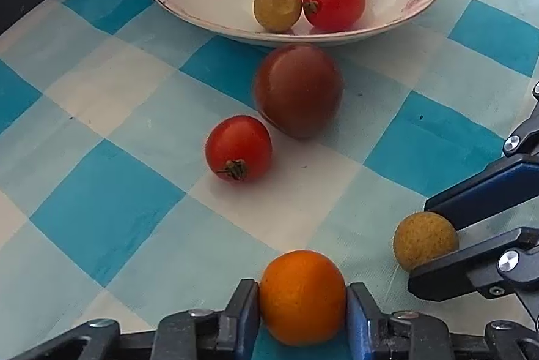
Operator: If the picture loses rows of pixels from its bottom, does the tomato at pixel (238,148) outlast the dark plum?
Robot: No
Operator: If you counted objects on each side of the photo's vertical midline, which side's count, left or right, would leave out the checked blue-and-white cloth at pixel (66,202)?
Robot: Right
